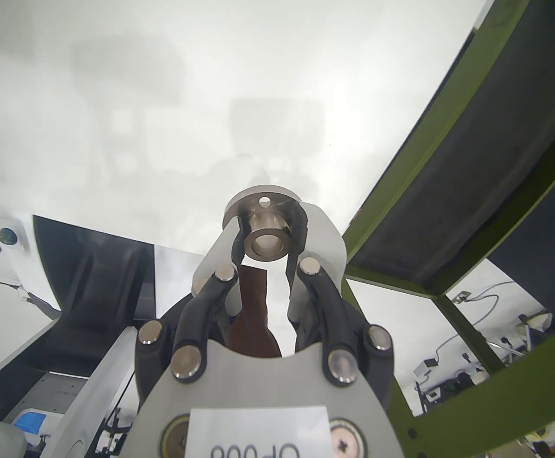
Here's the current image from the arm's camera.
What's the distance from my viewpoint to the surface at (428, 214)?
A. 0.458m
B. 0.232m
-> A
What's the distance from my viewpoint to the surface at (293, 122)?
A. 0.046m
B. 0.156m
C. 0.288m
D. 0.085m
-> B
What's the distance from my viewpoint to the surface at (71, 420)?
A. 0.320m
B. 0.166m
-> A
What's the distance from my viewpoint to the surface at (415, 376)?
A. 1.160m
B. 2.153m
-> B
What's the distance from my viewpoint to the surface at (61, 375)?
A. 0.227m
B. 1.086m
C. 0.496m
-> C
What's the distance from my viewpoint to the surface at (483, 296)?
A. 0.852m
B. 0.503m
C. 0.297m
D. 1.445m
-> D
